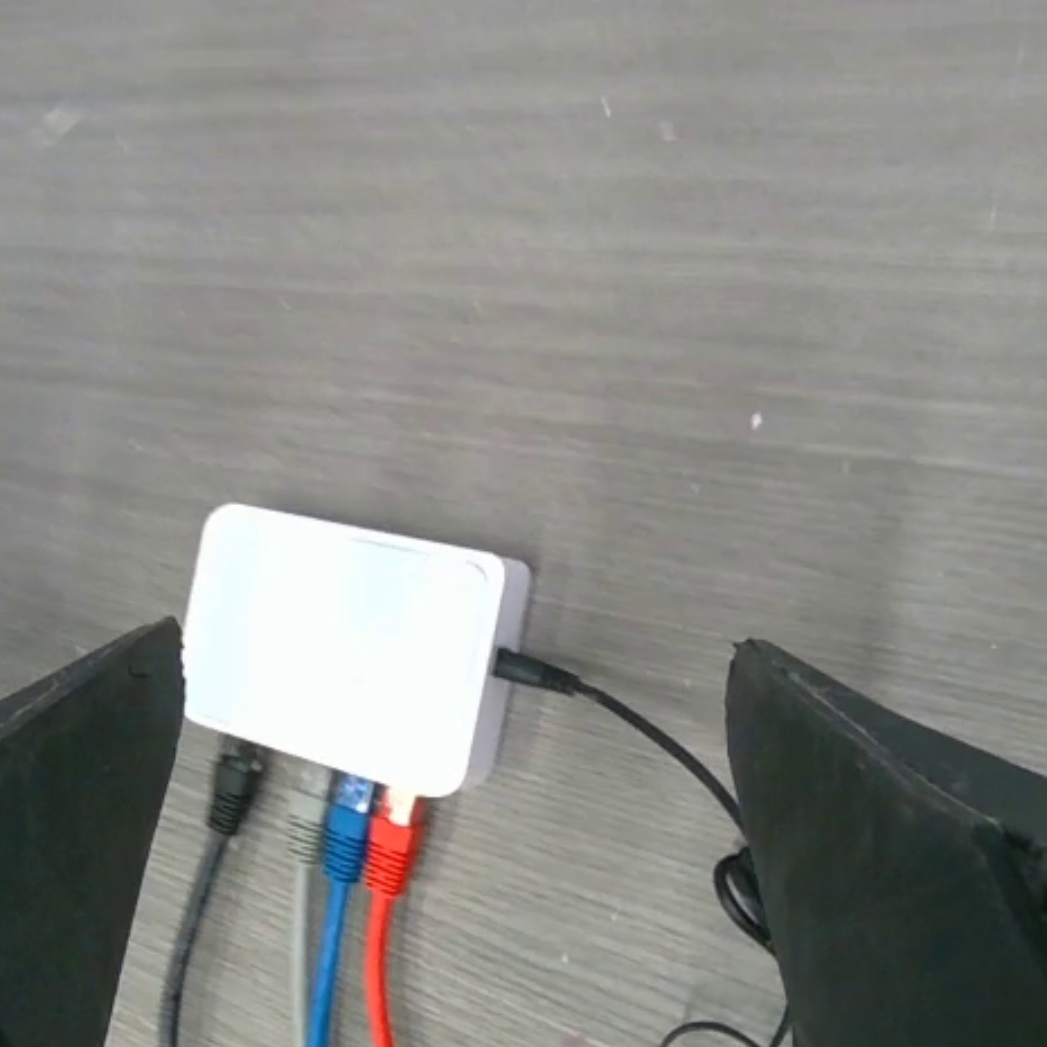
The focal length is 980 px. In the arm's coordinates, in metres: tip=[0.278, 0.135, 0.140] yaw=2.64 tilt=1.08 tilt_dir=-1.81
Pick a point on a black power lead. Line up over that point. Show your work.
Black power lead: pixel (518, 669)
Going straight down, the gripper lands at: (661, 665)
Offset right in the image ≈ -0.036 m
Offset up in the image ≈ -0.001 m
Image right, in the arm's axes = (cos(yaw), sin(yaw)) = (cos(2.64), sin(2.64)) = (-0.877, 0.481)
Image up, in the arm's axes = (-sin(yaw), cos(yaw)) = (-0.481, -0.877)
Move = offset right · image right + offset up · image up = -0.036 · (-0.877, 0.481) + (-0.001) · (-0.481, -0.877) = (0.032, -0.016) m
Target = tip + move = (0.278, 0.135) + (0.032, -0.016) = (0.310, 0.119) m
Length of the move = √(0.032² + (-0.016)²) = 0.036 m
Lined up before the move (within 0.02 m)? 0.036 ≥ 0.02, so no
